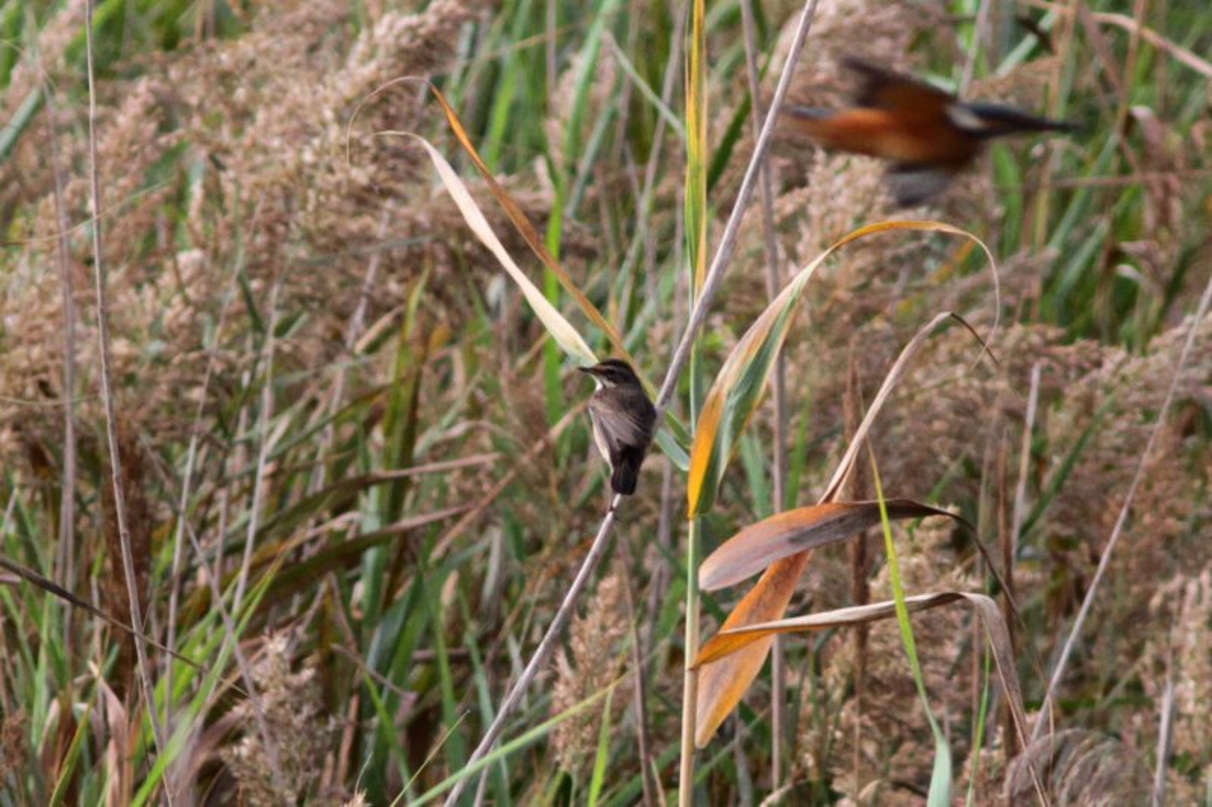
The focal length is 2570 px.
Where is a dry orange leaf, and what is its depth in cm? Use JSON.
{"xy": [873, 615], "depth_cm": 232.5}
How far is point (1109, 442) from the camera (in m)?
3.353
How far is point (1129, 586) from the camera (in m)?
3.241
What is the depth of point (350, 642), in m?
3.125
